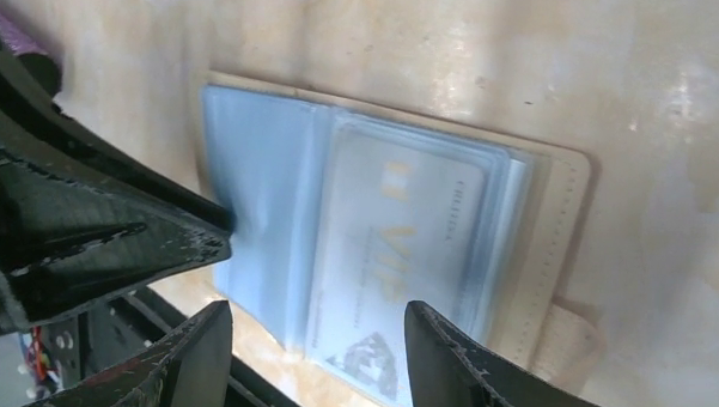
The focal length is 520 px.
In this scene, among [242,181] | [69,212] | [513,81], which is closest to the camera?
[513,81]

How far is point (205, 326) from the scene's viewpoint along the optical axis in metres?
0.11

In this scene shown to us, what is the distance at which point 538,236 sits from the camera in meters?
0.14

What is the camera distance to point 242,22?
208 mm

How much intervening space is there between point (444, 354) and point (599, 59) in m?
0.08

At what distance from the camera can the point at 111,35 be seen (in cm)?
27.3

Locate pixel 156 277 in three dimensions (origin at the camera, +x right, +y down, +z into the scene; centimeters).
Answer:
(-8.0, 2.9, 19.7)

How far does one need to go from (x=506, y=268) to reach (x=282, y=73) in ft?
0.36

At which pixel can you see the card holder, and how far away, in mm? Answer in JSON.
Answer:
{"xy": [272, 206], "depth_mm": 202}

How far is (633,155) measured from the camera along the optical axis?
128mm

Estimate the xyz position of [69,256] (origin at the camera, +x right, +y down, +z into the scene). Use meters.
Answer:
(-0.106, 0.019, 0.182)

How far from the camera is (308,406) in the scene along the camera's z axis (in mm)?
218

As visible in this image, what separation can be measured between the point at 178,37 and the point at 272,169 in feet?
0.29

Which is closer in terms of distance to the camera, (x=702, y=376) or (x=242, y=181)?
(x=702, y=376)

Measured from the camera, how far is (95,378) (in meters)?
0.09

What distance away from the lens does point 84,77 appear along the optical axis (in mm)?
301

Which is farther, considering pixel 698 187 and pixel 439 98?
pixel 439 98

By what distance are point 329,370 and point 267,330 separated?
4.3 cm
